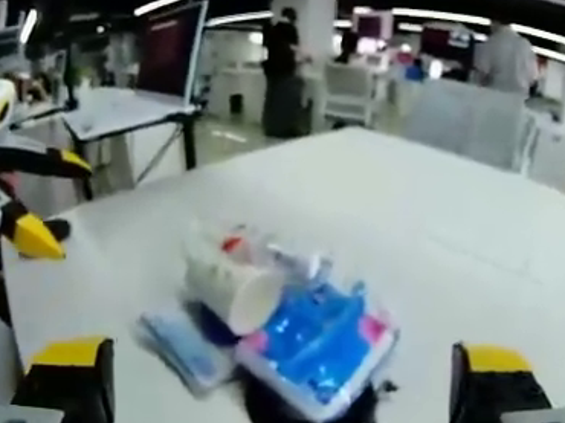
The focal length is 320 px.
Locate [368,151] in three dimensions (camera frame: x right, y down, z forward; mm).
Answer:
(251, -172, 905)

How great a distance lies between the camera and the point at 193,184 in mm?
662

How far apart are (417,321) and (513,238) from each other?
1.069ft

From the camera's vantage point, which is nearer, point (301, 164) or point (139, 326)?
point (139, 326)

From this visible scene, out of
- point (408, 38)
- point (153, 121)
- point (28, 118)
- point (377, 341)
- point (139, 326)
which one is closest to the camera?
point (377, 341)

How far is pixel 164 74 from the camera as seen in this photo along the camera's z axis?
0.705m

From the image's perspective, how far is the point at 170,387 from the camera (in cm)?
25.4

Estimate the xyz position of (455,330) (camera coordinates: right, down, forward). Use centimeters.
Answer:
(20.1, 13.9, 32.0)

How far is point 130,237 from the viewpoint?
1.544ft

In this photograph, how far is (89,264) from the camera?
39.9 centimetres

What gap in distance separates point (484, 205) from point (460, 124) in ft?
2.225

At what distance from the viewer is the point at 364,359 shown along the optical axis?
0.259 metres

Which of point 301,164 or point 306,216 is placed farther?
point 301,164

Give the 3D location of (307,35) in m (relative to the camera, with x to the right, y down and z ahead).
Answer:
(0.424, -2.866, 4.725)

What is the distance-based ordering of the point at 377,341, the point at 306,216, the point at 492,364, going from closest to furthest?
the point at 492,364
the point at 377,341
the point at 306,216

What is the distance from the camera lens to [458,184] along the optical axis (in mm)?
725

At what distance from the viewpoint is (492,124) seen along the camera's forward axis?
3.464 feet

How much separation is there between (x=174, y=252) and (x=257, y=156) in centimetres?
44.8

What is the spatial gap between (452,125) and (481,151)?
0.527 ft

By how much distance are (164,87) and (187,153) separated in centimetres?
21.4

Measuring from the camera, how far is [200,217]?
0.536 m

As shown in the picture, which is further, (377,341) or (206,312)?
(206,312)

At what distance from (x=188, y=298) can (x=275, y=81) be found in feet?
11.883
